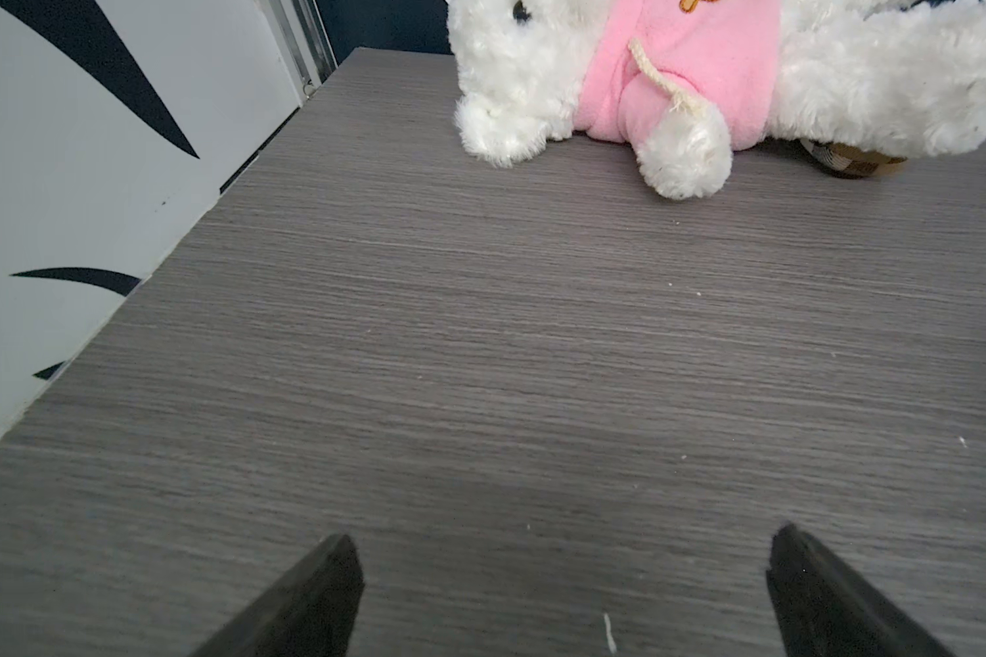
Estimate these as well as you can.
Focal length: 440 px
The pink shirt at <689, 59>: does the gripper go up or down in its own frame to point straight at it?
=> In the gripper frame, the vertical direction toward the pink shirt at <689, 59> is up.
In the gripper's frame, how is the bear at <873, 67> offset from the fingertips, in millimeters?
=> The TCP reaches the bear at <873, 67> after a tool-frame translation of 163 mm right, 91 mm up and 191 mm forward.
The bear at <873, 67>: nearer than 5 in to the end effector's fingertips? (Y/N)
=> N
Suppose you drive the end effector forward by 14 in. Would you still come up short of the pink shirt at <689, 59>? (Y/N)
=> N
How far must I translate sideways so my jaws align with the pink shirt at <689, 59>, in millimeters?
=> 75 mm right to line up with the pink shirt at <689, 59>.
